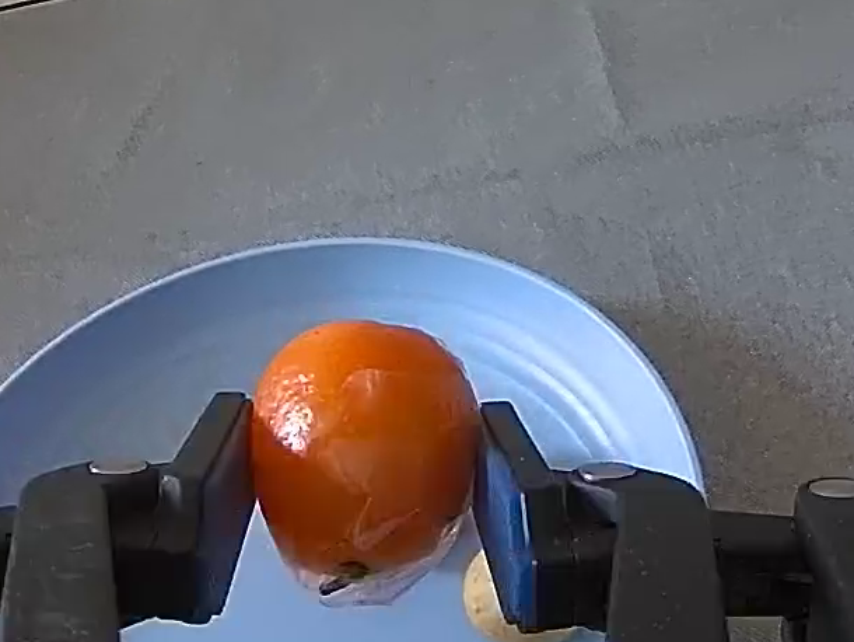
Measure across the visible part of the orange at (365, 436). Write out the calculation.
Physical span: about 3.3 cm
Opposite edges: (365, 321), (365, 582)
Apparent span = 582 - 321 = 261 px
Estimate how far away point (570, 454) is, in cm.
25.3
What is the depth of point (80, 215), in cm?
39.2
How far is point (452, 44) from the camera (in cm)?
42.7
